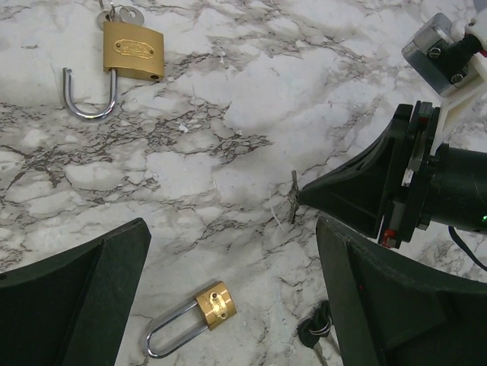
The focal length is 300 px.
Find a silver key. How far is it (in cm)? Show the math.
Location: (131, 15)
Endpoints: (119, 12), (143, 18)
Span in pixels = √((143 − 119)² + (18 − 12)²) = 25 px
Real span ≈ 2.0 cm
Distance = focal length × real span ÷ span in pixels = 300 × 2.0 ÷ 25 = 24.0 cm
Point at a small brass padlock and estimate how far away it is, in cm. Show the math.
Location: (215, 304)
Endpoints: (146, 353), (229, 295)
Span in pixels = √((229 − 146)² + (353 − 295)²) = 101 px
Real span ≈ 7.3 cm
Distance = focal length × real span ÷ span in pixels = 300 × 7.3 ÷ 101 = 21.7 cm
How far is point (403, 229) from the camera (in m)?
0.22
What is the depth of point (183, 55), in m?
0.28
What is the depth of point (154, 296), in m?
0.23
